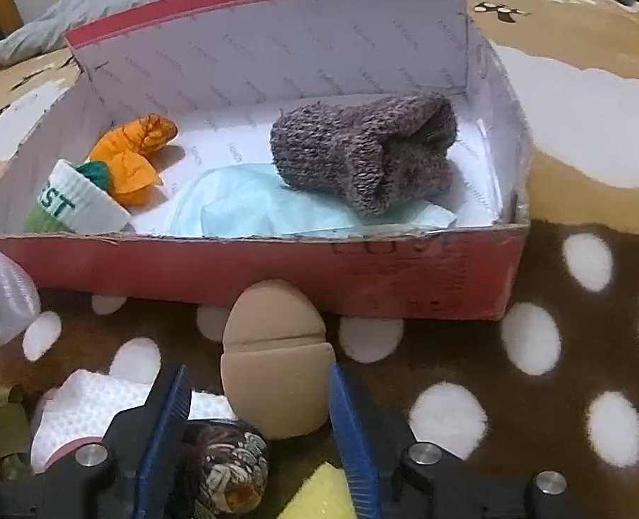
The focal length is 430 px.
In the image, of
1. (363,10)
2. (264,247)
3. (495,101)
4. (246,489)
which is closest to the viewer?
(246,489)

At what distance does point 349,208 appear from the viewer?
0.573ft

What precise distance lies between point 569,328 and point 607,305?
0.023 metres

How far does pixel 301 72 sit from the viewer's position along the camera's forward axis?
262mm

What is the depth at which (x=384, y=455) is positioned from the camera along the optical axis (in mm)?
81

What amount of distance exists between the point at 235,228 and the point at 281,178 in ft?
0.121

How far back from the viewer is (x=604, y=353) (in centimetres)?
13.9

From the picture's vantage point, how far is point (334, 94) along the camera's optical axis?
272 mm

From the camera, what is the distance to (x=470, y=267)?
5.29 inches

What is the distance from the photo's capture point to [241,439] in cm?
11.8

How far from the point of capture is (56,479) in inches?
2.35

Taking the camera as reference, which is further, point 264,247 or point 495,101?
point 495,101

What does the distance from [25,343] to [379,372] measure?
0.176 m

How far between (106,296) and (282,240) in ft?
0.386

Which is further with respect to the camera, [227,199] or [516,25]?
[516,25]

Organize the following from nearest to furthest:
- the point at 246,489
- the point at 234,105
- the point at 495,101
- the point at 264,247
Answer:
the point at 246,489, the point at 264,247, the point at 495,101, the point at 234,105

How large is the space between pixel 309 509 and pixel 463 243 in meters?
0.088

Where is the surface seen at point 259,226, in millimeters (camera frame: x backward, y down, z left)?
(-168, -13, 23)

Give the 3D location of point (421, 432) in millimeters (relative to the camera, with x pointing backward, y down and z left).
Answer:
(-135, 57, -36)

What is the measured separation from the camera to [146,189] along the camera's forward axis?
0.225 m

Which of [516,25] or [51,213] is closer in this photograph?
[51,213]

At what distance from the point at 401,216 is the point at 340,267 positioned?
40mm

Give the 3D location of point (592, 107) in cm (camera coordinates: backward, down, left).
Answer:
(-26.9, -11.4, -21.2)
